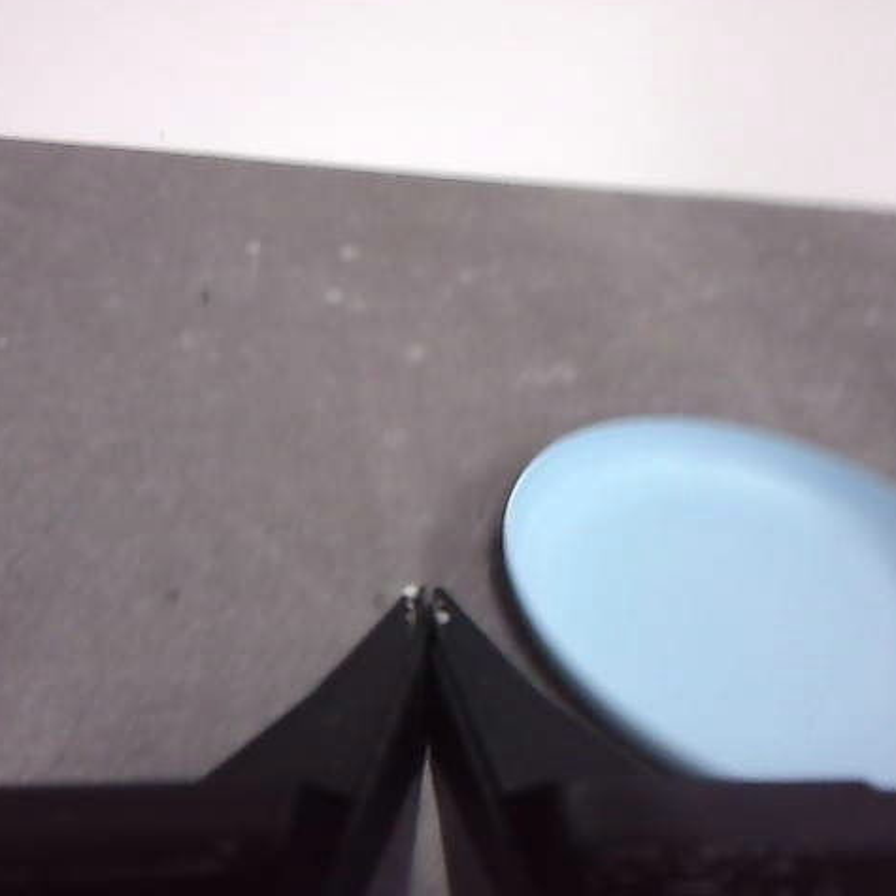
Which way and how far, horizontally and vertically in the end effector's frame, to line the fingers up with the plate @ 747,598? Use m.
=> You'd move 0.125 metres right and 0.101 metres down.
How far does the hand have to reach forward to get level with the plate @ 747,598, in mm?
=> About 176 millimetres along the axis.
